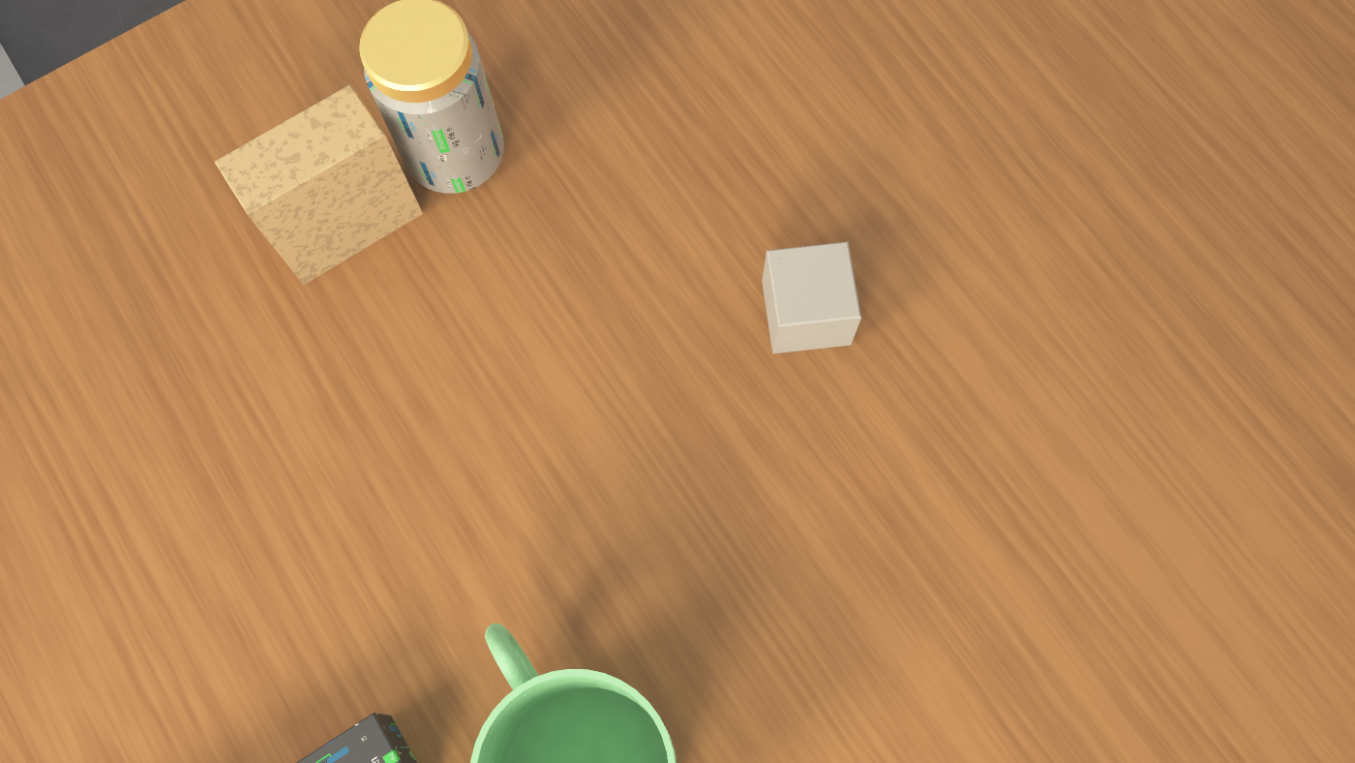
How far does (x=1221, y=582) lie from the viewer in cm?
62.0

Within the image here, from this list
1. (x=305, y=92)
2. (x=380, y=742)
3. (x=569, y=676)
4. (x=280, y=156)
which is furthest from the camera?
(x=305, y=92)

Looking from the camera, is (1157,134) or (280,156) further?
(1157,134)

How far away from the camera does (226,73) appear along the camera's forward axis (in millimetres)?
722

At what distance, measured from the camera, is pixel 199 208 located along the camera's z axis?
0.693m

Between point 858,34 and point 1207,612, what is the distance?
1.279 feet

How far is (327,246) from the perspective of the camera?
0.658 meters

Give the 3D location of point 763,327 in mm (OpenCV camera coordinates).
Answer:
(49, -30, 667)

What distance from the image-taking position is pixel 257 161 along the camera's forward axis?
59.9cm

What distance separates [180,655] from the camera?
61.3 centimetres

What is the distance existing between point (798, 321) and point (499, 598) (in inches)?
8.47

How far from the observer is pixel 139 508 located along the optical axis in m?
0.638

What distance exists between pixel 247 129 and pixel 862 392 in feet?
1.311

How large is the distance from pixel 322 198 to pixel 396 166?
0.043 m

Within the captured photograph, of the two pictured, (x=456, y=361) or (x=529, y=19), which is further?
(x=529, y=19)

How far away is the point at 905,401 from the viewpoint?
653 millimetres

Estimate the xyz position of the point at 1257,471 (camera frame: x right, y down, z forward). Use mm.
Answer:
(315, 49, 639)
